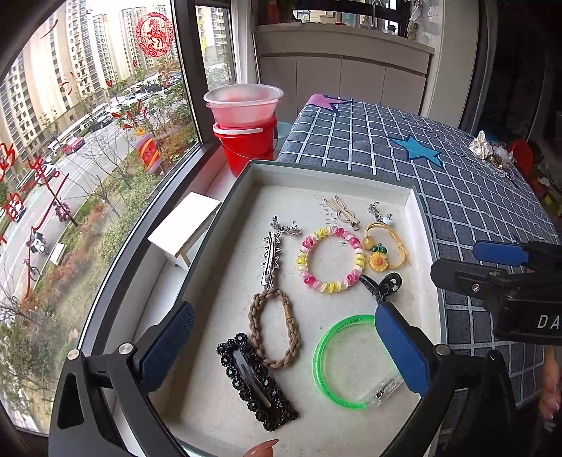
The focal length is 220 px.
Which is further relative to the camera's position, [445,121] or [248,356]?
[445,121]

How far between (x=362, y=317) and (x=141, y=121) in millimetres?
971

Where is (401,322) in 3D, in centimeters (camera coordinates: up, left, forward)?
(-3.7, -5.3, 8.2)

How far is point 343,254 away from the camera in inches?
8.03

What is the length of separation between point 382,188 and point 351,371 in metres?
0.20

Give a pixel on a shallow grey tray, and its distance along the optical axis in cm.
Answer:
[414,207], 21.9 cm

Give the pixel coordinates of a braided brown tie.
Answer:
(276,327)

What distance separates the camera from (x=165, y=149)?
0.85 m

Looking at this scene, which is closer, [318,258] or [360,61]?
[318,258]

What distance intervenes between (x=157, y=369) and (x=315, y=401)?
118 mm

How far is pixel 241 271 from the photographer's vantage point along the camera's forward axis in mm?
199

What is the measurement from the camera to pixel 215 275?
0.19 meters

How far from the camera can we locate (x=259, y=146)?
1012mm

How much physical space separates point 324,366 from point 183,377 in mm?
113

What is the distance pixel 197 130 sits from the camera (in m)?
1.06

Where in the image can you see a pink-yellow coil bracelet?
[329, 260]

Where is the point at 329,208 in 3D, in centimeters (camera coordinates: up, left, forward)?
(3.6, -5.3, 24.3)

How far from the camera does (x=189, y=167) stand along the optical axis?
3.241ft

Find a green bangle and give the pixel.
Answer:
(324,352)

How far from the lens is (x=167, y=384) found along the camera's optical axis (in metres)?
0.13

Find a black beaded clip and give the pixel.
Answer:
[253,383]

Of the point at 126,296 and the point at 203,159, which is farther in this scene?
the point at 203,159

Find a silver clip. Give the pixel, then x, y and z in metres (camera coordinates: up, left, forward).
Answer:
[270, 258], at (-0.017, 0.012, 0.198)
